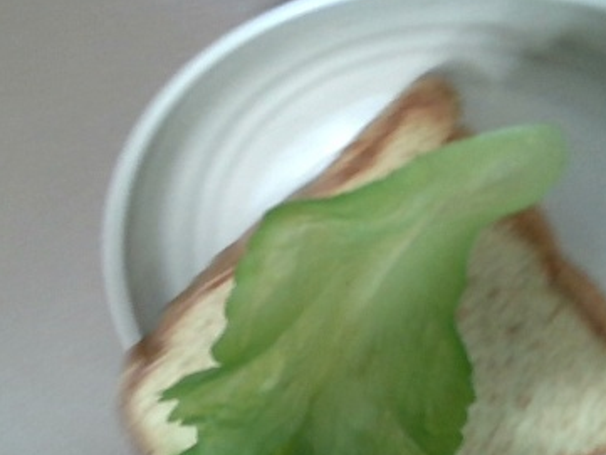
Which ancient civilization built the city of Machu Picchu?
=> The Inca built Machu Picchu.
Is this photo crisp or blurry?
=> Somewhat blurry
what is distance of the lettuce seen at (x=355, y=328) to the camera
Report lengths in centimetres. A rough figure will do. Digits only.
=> 12
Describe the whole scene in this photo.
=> A slice of bread with a brown crust rests on a pale round plate, with a green lettuce leaf lying on top of it. The plate sits on a plain greyish surface, and parts of the plate and food are cut off by the edges of the photo.
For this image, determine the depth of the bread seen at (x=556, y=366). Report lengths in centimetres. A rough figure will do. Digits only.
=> 16
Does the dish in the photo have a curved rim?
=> Yes, it does
